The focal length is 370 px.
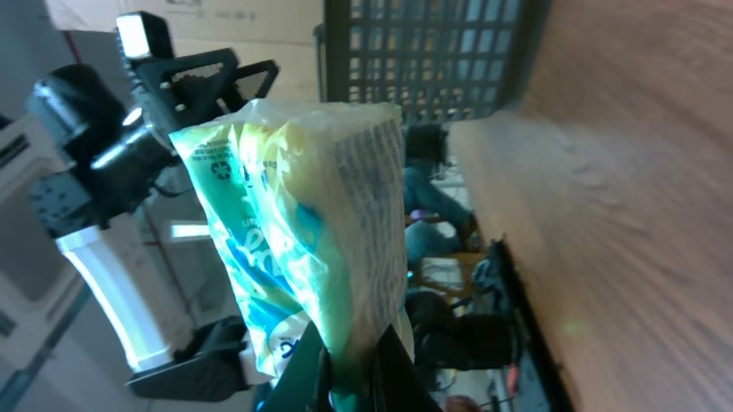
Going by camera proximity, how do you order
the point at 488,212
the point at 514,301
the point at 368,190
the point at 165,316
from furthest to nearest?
1. the point at 488,212
2. the point at 514,301
3. the point at 165,316
4. the point at 368,190

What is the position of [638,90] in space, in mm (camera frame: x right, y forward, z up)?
(227, 304, 94)

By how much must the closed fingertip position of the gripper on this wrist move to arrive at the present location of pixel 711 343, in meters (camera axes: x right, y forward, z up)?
(0.226, 0.144, -0.056)

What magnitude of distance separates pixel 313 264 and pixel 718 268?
28.7 centimetres

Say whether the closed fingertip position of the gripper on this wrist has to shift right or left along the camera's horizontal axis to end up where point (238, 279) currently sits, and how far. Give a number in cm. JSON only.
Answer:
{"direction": "left", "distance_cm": 3.3}

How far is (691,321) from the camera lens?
0.25 m

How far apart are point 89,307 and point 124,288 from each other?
8.057 ft

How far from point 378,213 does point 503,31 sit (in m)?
0.46

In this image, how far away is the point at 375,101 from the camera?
491 millimetres

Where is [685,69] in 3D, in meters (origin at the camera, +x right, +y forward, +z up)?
(0.230, 0.263, 0.096)

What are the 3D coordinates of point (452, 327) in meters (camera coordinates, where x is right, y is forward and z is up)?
(0.107, 0.442, -0.147)

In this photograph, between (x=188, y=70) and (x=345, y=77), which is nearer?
(x=188, y=70)

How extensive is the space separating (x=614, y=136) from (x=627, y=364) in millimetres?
196

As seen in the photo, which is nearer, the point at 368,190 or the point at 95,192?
the point at 368,190

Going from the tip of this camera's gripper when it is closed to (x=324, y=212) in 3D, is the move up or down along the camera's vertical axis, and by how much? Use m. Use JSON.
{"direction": "up", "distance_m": 0.033}

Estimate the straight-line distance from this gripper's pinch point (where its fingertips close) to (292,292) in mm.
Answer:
22

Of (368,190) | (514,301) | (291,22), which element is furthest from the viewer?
(291,22)

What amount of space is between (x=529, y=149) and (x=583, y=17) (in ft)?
0.53

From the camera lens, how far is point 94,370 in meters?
2.37

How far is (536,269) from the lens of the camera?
462 mm

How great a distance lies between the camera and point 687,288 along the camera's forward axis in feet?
0.84

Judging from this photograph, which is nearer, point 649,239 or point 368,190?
point 368,190

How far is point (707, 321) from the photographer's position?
0.795 ft

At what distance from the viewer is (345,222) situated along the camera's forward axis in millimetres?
76

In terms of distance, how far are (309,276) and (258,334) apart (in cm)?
4.7

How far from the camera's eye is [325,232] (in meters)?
0.07

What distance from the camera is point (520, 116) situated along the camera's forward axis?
0.52 m
